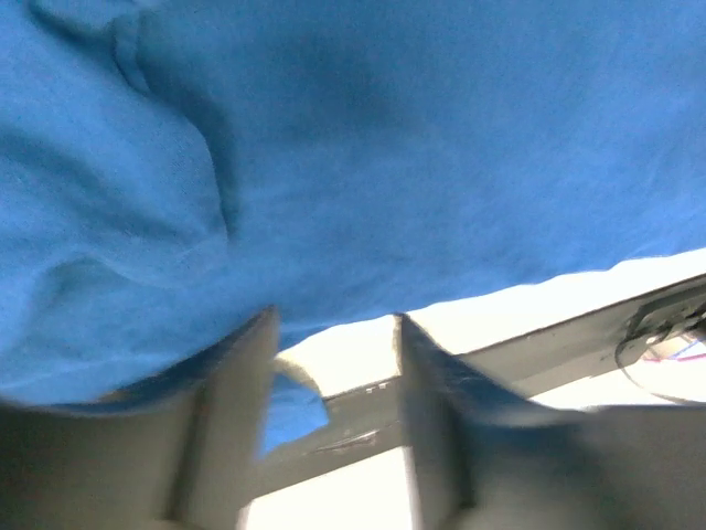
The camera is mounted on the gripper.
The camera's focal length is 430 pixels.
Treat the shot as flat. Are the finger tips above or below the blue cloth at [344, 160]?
below

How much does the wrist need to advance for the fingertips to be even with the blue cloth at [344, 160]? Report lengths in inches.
3.1

